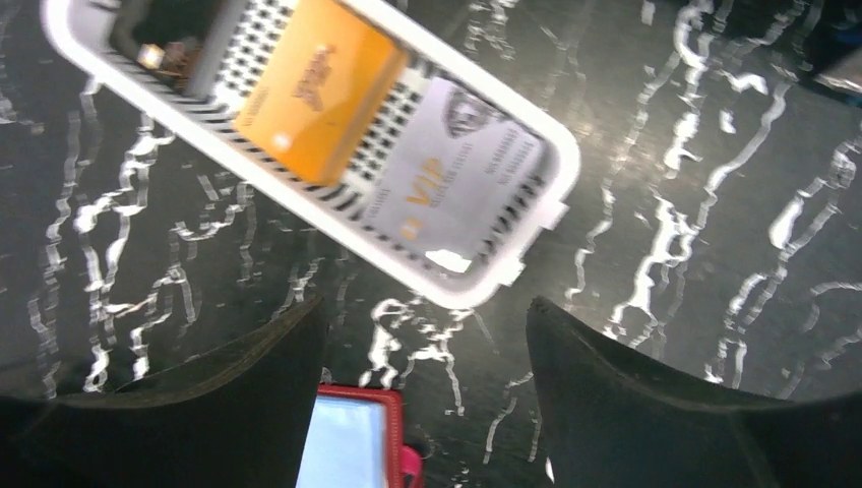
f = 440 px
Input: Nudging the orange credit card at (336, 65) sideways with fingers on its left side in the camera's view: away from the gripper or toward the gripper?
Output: toward the gripper
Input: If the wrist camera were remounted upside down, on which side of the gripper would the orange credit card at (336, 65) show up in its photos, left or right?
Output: right
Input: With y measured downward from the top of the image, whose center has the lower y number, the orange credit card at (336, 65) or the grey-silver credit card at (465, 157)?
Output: the orange credit card
